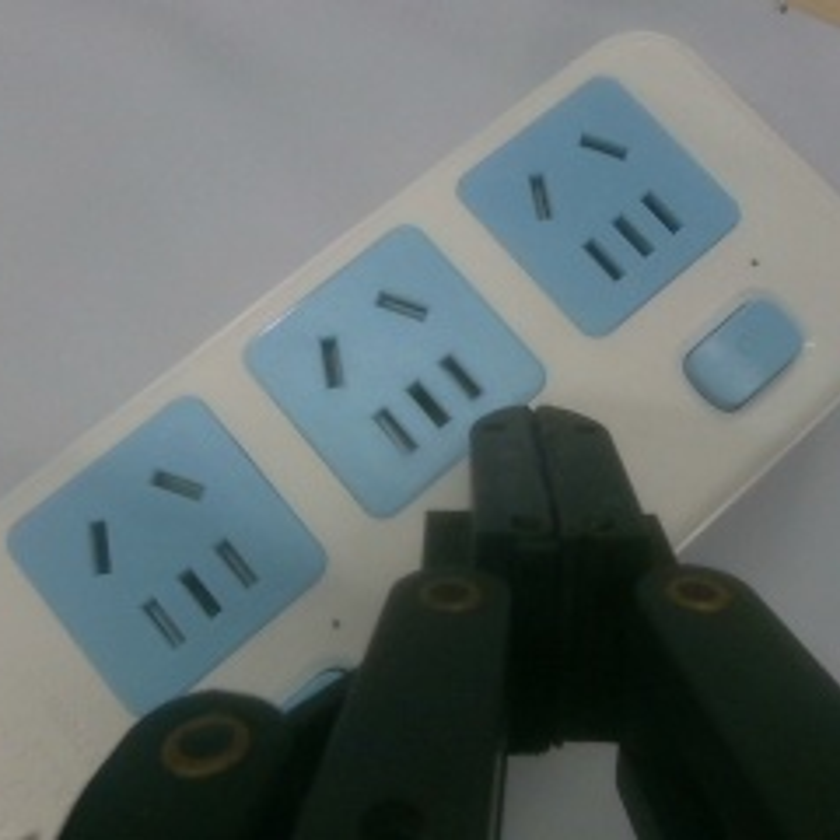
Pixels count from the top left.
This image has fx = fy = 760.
[request] Suppose a tracker confused the two and placed the power strip at the blue switch's location. In the image, is its error toward the right or left?
A) right
B) left
[reply] A)
[request] If the blue switch must end up exactly halfway across the photo, which way does it travel, right or left?
A) left
B) right
[reply] A)
